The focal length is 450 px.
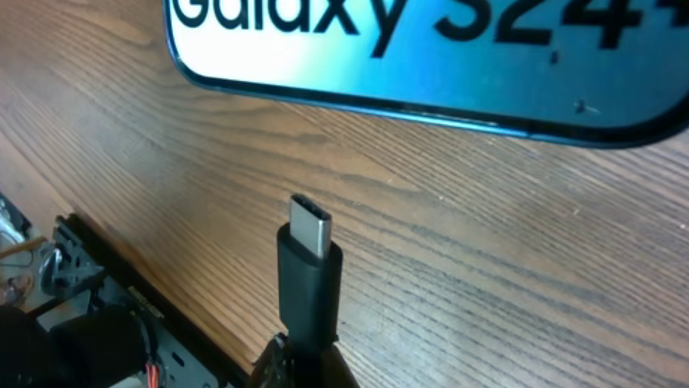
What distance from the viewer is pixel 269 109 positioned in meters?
0.316

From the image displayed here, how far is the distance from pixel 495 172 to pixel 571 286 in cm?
7.0

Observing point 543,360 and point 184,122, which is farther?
point 184,122

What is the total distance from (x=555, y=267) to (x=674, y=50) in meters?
0.219

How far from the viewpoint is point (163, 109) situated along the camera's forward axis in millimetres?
366

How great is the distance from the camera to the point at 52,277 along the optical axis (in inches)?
17.04

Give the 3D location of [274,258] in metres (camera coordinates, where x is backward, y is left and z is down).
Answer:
(-0.330, 0.052, 0.048)

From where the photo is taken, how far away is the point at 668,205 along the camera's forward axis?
0.711ft

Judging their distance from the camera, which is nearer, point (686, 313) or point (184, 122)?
point (686, 313)

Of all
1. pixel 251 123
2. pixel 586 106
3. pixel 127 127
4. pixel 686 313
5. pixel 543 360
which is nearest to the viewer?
pixel 586 106

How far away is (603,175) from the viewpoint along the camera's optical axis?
0.746 feet

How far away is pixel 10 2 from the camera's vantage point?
1.505ft

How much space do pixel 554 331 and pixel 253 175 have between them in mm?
216

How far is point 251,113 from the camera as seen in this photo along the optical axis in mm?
324

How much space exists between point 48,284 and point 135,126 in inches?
7.68

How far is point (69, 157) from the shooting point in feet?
1.444

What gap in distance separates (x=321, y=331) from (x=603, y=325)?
20.5 cm

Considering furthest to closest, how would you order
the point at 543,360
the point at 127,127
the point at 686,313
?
the point at 127,127 → the point at 543,360 → the point at 686,313

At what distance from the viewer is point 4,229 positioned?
233.2 cm

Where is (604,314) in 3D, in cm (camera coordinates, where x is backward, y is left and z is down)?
(-23.5, -13.0, 6.1)

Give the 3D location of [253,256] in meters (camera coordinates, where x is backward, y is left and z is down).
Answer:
(-0.340, 0.070, 0.047)

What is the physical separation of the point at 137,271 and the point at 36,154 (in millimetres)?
192
